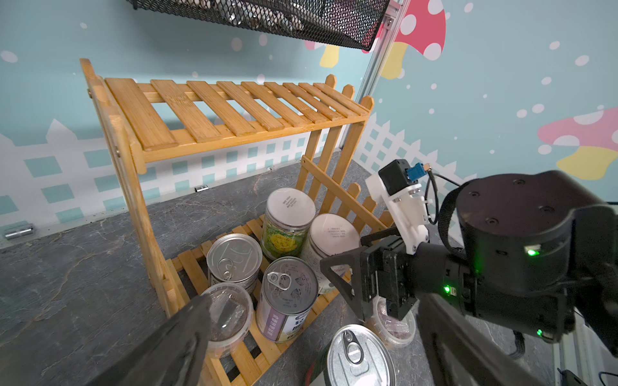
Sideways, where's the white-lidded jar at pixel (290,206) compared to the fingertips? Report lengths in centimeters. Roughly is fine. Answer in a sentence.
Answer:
Measured sideways from the fingers, the position of the white-lidded jar at pixel (290,206) is 4 centimeters left.
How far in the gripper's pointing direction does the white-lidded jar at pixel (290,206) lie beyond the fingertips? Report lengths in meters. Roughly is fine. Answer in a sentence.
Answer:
The approach depth from the fingertips to the white-lidded jar at pixel (290,206) is about 0.25 meters.
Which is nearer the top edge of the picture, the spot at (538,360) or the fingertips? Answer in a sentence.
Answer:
The fingertips are nearer the top of the picture than the spot at (538,360).
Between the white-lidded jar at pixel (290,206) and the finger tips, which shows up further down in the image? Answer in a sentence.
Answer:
The finger tips are further down in the image.
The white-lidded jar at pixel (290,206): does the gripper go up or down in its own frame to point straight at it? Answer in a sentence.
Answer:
For pointing at the white-lidded jar at pixel (290,206), the required vertical shift in the gripper's own frame is down.
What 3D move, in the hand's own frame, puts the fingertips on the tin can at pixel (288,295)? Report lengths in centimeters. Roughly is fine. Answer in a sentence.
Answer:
The fingertips will meet the tin can at pixel (288,295) after a gripper-frame move of 3 centimeters left, 15 centimeters down and 12 centimeters forward.
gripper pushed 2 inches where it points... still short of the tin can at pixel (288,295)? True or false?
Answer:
true
